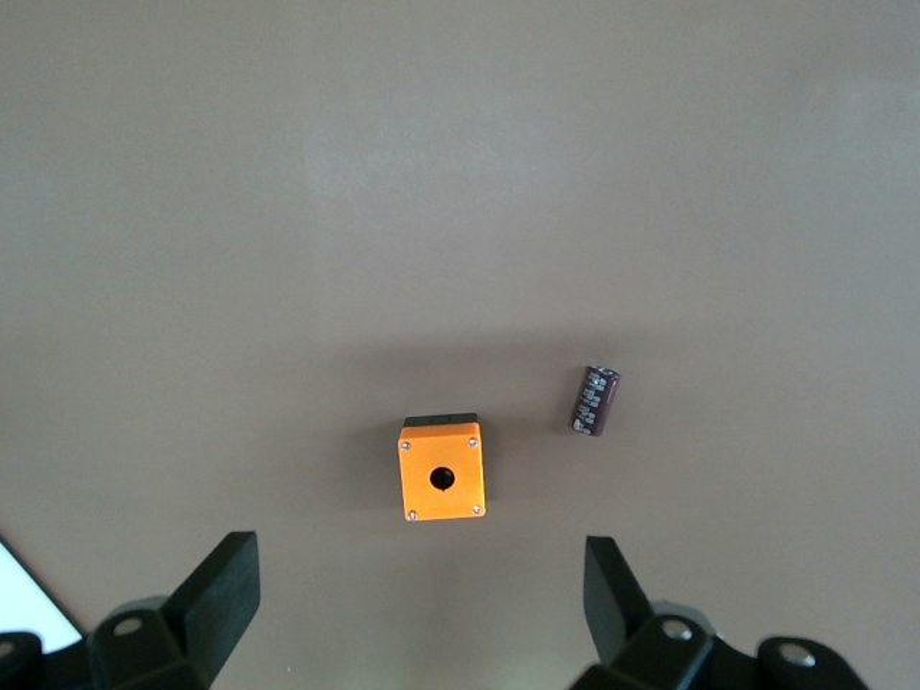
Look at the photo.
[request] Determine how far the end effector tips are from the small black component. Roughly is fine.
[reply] Distance from the fingertips to the small black component: 38 cm.
